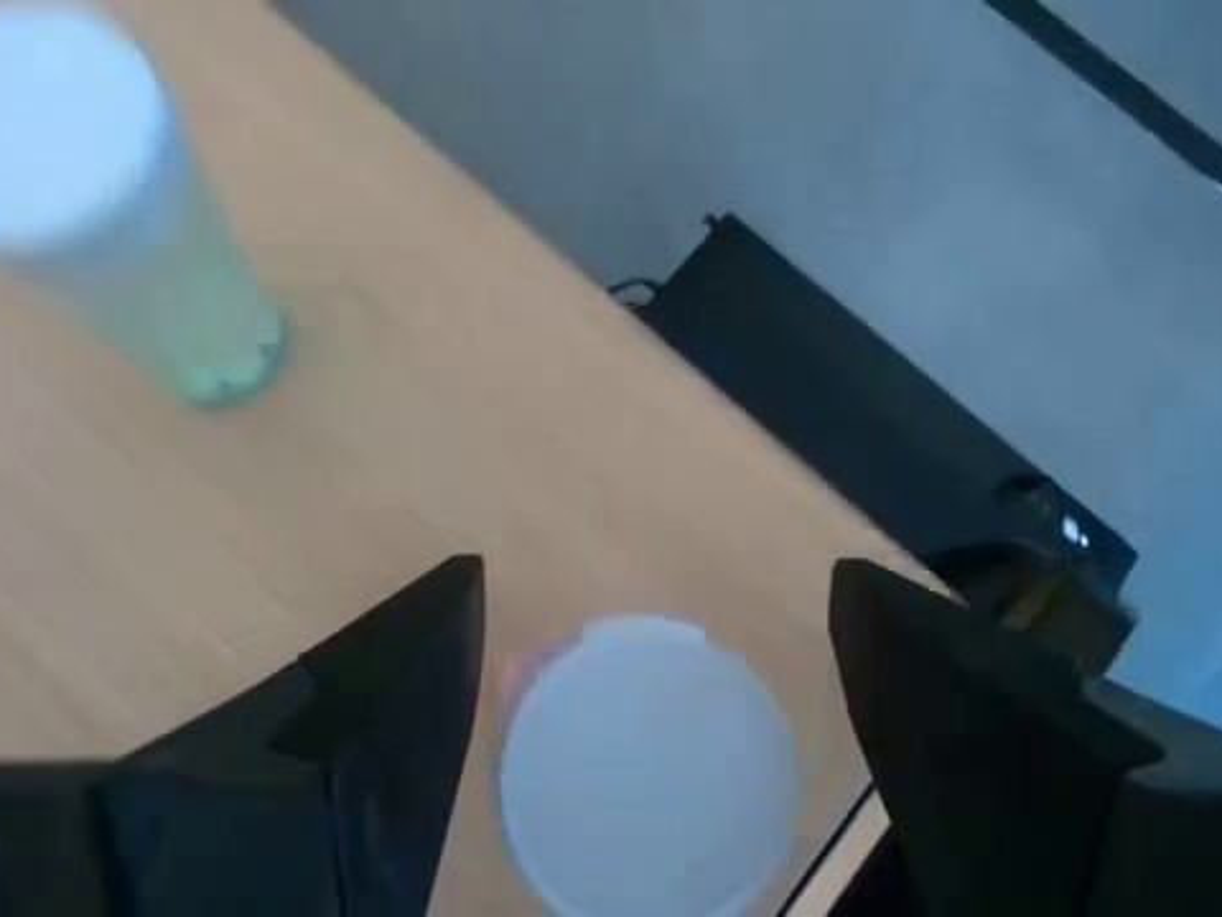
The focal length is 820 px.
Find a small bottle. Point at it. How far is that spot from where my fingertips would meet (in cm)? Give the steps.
Where the fingertips would meet: pixel (666, 590), depth: about 10.9 cm
Small bottle: pixel (26, 156), depth: about 7.3 cm
Ahead = object depth - fingertip depth = 7.3 - 10.9 = -3.6 cm
Right of the fingertips: about -6.1 cm
Down from the fingertips: about -4.5 cm
Total distance = sqrt(ahead^2 + right^2 + down^2) = sqrt((-3.6)^2 + (-6.1)^2 + (-4.5)^2) = 8.4 cm
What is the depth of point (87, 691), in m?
0.123
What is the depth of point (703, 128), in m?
0.723
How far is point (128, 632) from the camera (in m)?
0.125
